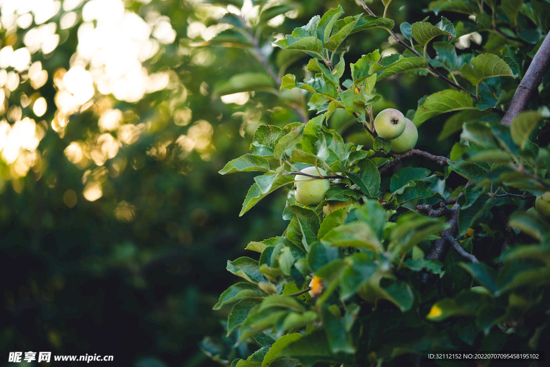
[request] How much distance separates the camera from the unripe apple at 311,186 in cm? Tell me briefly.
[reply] Its depth is about 55.1 centimeters.
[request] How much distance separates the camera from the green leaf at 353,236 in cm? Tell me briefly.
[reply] Its depth is about 40.1 centimeters.
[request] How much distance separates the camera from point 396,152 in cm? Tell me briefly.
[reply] Its depth is about 61.8 centimeters.
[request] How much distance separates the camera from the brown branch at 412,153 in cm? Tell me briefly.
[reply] Its depth is about 60.1 centimeters.
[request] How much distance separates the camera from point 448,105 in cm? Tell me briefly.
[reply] Its depth is about 65.8 centimeters.
